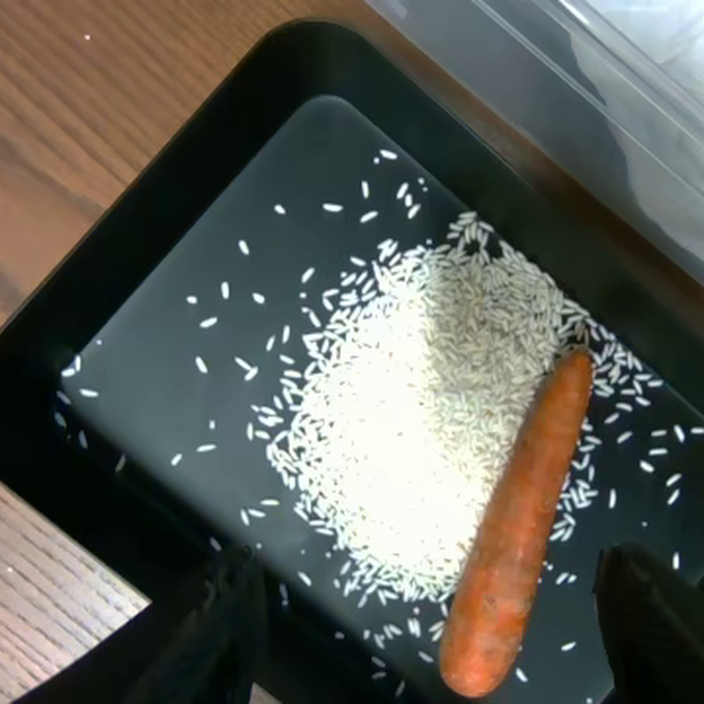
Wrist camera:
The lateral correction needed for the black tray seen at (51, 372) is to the left.
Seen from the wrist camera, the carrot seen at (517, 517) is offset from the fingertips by 3.4 centimetres right.
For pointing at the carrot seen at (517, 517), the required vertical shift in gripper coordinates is down.
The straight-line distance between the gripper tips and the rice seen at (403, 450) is 15.3 centimetres.
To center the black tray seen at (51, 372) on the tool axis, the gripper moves 13.9 centimetres left and 3.8 centimetres down.
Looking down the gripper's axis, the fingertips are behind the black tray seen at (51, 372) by 13.7 centimetres.
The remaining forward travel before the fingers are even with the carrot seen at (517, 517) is 10.9 centimetres.
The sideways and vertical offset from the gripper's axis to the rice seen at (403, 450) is 0.8 centimetres left and 7.1 centimetres down.
